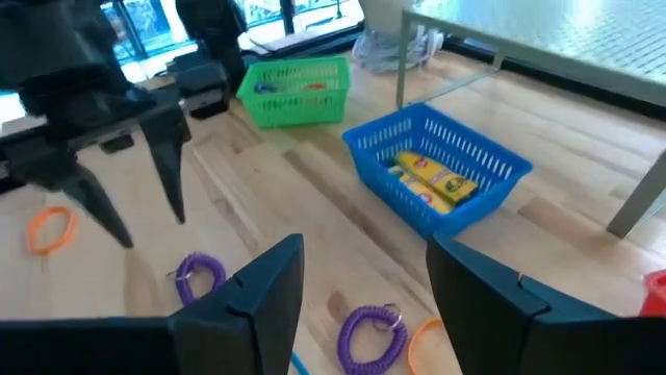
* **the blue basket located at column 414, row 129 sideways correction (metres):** 0.078 right
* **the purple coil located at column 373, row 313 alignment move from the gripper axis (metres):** 0.015 right and 0.126 down
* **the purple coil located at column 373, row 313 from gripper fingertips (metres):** 0.170
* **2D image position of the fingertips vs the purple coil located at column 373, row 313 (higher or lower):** higher
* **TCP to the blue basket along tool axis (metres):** 0.305
